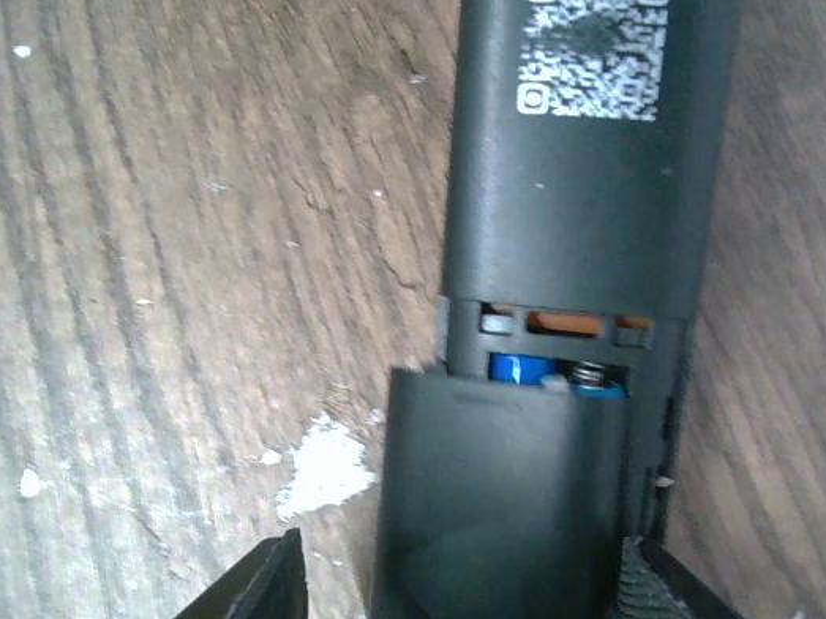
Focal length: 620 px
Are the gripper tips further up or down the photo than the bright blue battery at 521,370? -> down
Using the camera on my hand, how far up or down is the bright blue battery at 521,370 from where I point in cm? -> up by 3.0cm
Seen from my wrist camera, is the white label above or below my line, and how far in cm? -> up by 7.6cm
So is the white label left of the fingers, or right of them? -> right
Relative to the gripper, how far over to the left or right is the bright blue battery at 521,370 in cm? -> right by 0.5cm
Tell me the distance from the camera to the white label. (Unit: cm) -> 8.5cm
